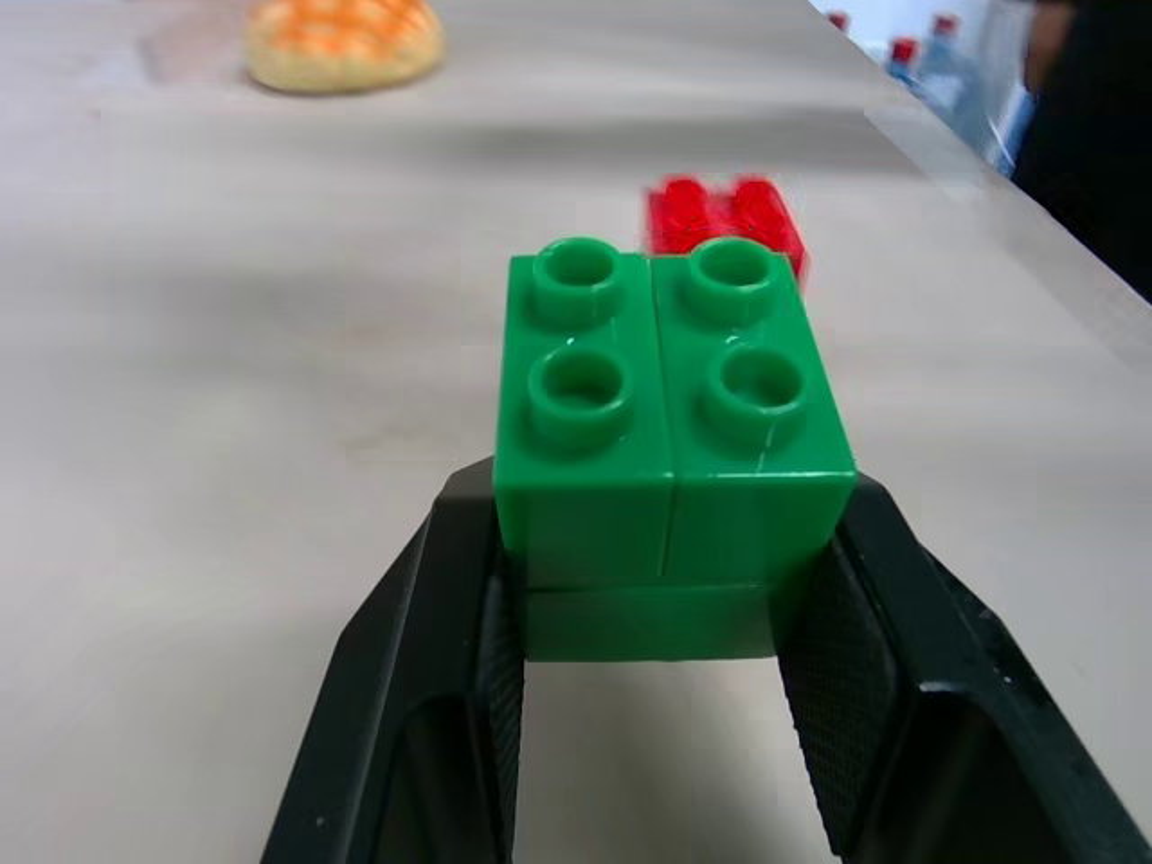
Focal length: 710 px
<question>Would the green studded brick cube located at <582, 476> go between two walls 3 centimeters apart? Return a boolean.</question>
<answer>true</answer>
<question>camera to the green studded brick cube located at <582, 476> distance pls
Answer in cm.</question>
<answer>around 6.5 centimeters</answer>
